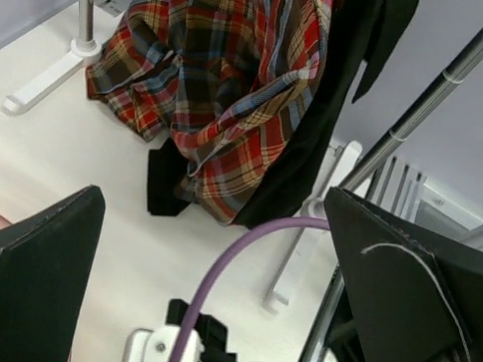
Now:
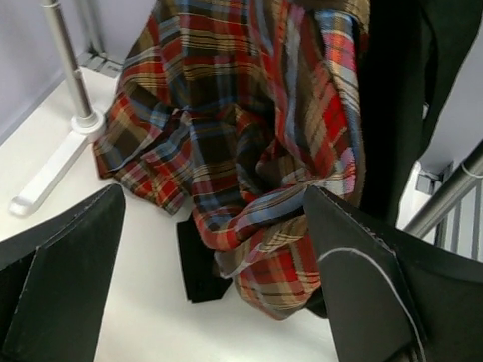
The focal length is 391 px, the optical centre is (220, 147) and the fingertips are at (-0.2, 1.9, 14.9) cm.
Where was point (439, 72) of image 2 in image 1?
[384, 26]
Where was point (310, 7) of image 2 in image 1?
out of view
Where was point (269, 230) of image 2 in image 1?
[247, 115]
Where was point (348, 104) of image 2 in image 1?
[322, 25]
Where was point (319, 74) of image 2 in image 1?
[307, 7]
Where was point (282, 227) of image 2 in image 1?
[260, 107]
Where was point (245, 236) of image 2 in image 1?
[224, 127]
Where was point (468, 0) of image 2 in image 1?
out of view
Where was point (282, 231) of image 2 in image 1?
[260, 109]
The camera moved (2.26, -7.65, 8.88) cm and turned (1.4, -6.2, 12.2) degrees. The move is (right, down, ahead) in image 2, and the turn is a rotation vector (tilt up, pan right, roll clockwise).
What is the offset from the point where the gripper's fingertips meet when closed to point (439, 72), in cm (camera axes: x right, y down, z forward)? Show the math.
Same point in image 1: (384, 26)
Lens distortion: small
With the camera's turn undone = (384, 26) rotated by (-1.4, 6.2, -12.2) degrees = (404, -7)
Disparity in y = -7 - 72 = -79 px
Pixels from centre = -7 - 147 = -154 px
Depth = (focal length × move down - pixels from centre × move ahead) / disparity = (391 × (-7.65) - (-154) × 8.88) / (-79) = (-2991.15 - (-1367.52)) / (-79) = -1623.63 / (-79) = 20.6 cm
Right of the camera = (x - centre x) × depth / focal length = (439 - 220) × 20.6 / 391 = 11.5 cm
Down from the camera = (y - centre y) × depth / focal length = (72 - 147) × 20.6 / 391 = -4.0 cm
From the fingertips = (right, down, depth) - fingertips = (11.5, -4.0, 20.6) - (-0.2, 1.9, 14.9) = (11.7, -5.9, 5.7) cm
Between the fingers? no
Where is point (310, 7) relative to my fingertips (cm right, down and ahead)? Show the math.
Same point in image 1: out of view, so can't triangulate
Estimated depth ≈ 21.5 cm
Right of the camera = (x - centre x) × depth / focal length = (310 - 220) × 21.5 / 391 = 4.9 cm
Down from the camera = (y - centre y) × depth / focal length = (7 - 147) × 21.5 / 391 = -7.7 cm
From the fingertips = (right, down, depth) - fingertips = (4.9, -7.7, 21.5) - (-0.2, 1.9, 14.9) = (5.1, -9.6, 6.6) cm
Between the fingers? no
